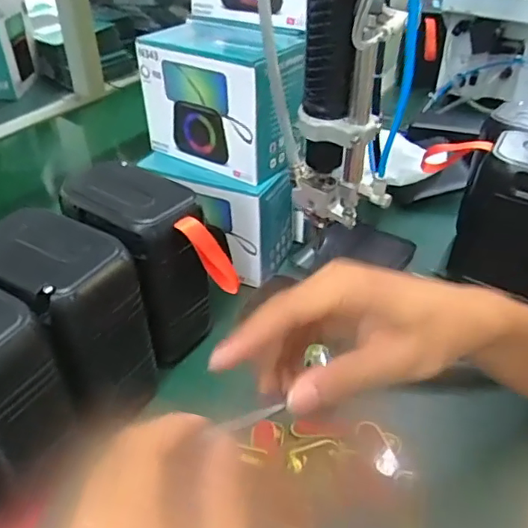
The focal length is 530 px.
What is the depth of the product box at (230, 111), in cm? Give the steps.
Endpoints: (140, 86), (303, 86)
Real size: about 16.0 cm
Apparent size = 303 - 140 = 163 px
Depth = focal length * real size / apparent size = 530 * 16.0 / 163 = 52.0 cm
